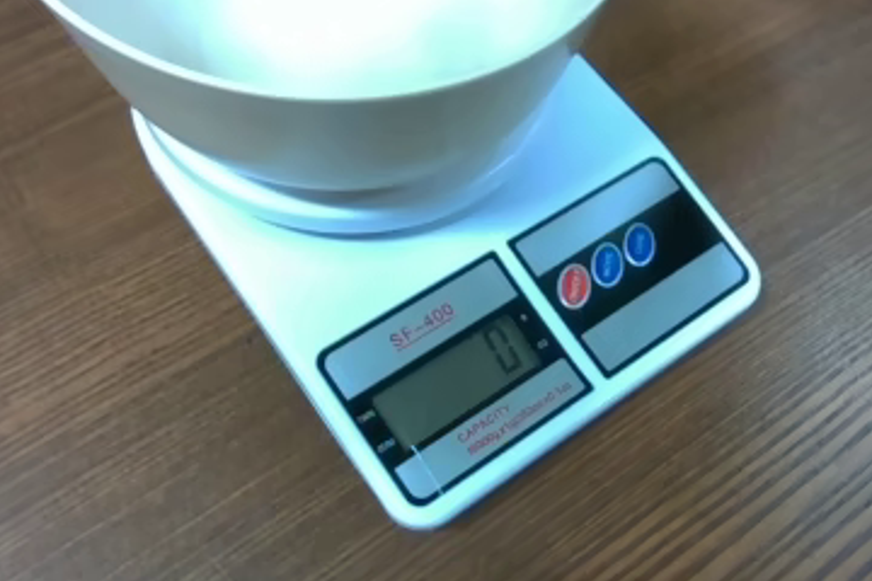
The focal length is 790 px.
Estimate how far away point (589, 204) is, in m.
0.27
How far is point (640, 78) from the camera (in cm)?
32.0
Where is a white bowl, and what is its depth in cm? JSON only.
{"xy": [350, 64], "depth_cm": 25.8}
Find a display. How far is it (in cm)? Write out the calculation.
Location: (442, 390)
Edges: (388, 425), (523, 335)
Size in pixels = √((523 - 388)² + (425 - 335)²) = 162 px
Actual size ≈ 5.1 cm
Distance from the camera = focal length · actual size / size in pixels = 790 · 5.1 / 162 = 24.9 cm
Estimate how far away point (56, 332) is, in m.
0.25
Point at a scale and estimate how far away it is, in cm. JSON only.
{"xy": [468, 330], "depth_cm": 24.6}
